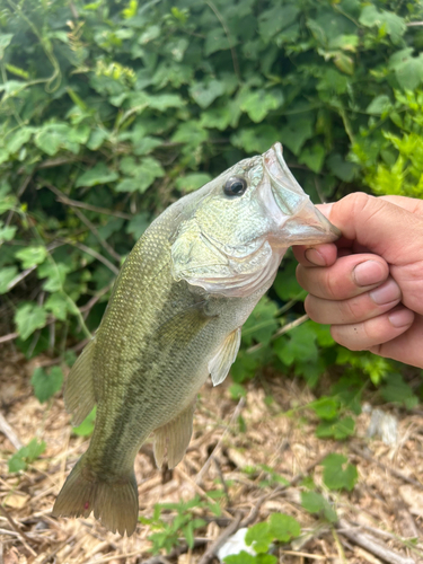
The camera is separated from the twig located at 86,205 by 70 cm.
